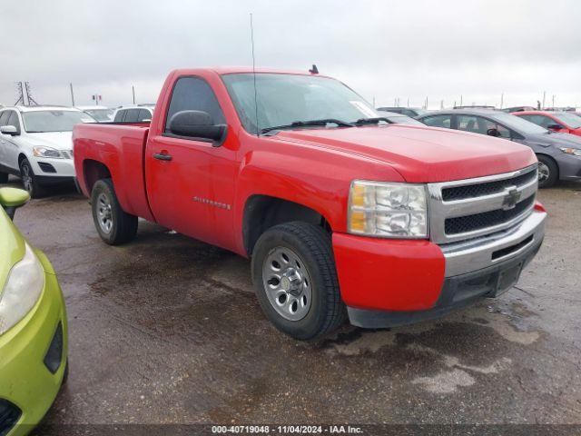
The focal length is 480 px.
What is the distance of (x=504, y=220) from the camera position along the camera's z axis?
2975 mm

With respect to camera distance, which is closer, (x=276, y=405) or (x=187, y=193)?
(x=276, y=405)

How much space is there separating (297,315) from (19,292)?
1628 millimetres

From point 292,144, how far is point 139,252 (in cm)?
287

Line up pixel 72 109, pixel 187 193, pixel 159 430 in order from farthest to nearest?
1. pixel 72 109
2. pixel 187 193
3. pixel 159 430

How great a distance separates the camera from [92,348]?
3.18m

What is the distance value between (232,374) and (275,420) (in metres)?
0.48

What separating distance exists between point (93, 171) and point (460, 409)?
475 cm

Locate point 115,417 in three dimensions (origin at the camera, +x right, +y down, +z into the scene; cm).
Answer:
(-91, 104, 248)

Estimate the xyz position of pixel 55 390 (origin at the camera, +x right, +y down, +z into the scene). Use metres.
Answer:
(-1.09, 0.80, 2.21)

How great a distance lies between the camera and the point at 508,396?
2.60 m

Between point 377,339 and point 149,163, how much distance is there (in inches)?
99.6

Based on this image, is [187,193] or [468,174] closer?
[468,174]

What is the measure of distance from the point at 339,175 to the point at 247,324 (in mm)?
1401

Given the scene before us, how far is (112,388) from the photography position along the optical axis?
273 cm

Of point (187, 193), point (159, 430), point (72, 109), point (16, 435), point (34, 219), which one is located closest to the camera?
point (16, 435)

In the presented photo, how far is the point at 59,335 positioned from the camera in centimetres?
233

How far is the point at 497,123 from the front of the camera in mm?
9336

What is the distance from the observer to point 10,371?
6.27ft

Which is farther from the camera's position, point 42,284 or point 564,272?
point 564,272

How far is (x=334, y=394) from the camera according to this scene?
264cm

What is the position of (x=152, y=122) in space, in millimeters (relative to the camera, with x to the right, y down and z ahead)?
(-1275, -882, 4398)

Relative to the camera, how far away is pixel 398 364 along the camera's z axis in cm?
292
